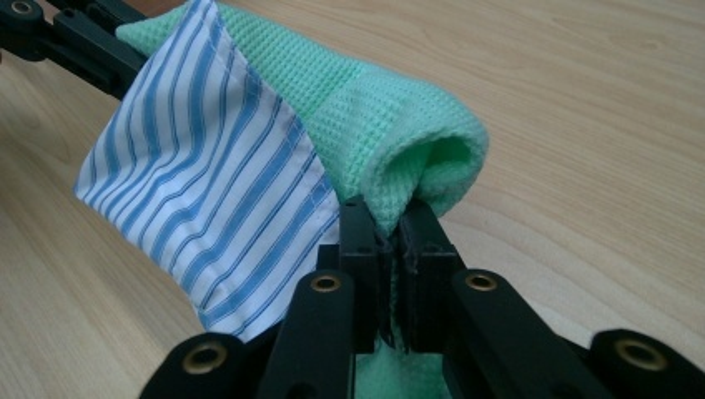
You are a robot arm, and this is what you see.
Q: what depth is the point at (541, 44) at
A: ~9.7 inches
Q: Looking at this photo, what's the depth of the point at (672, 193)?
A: ~7.0 inches
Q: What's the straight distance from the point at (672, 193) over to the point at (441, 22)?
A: ~7.2 inches
